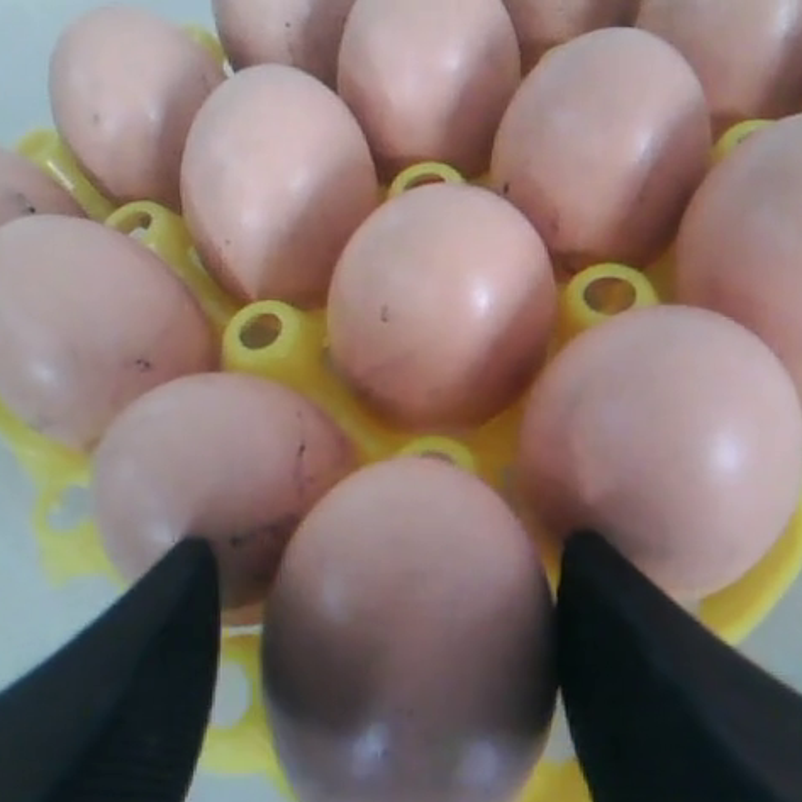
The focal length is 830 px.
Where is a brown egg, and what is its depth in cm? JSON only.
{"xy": [409, 619], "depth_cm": 10.0}
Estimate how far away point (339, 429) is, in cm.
14.8
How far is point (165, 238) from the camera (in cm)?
18.9
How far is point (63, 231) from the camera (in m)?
0.165
